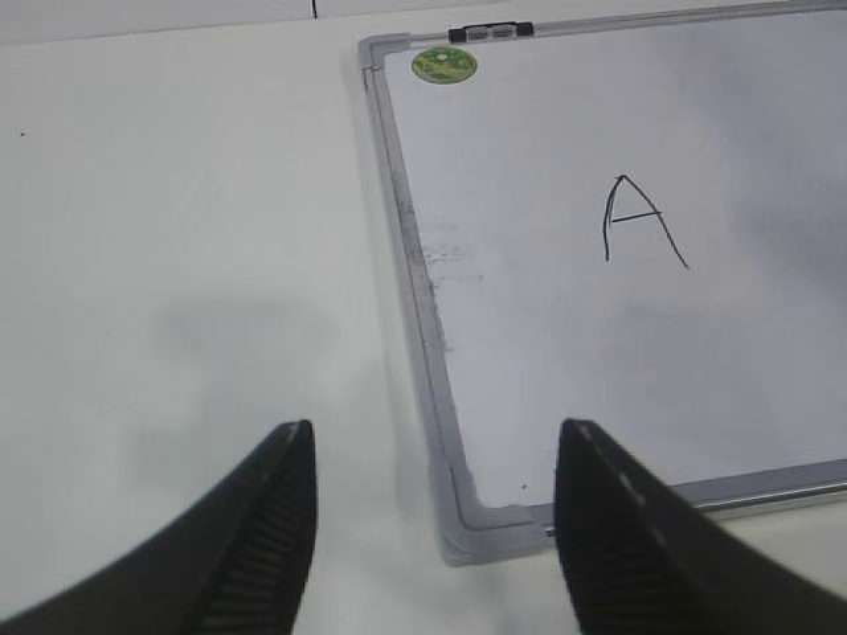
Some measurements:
- For alignment with the blackboard at x=413, y=283, would you move the gripper left or right?
- left
- remaining end effector advance to the blackboard at x=413, y=283 (cm)?
- 27.8cm
